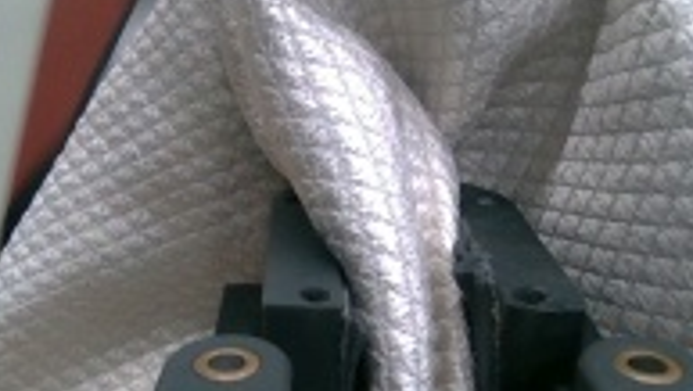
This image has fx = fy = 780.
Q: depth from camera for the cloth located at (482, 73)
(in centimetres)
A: 10.1
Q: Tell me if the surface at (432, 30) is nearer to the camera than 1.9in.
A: nope
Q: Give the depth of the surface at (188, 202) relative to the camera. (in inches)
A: 4.0
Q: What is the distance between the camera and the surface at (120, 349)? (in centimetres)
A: 10.6
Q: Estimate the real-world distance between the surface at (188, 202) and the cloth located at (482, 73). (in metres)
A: 0.042
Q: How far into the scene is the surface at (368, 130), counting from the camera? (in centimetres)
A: 9.0
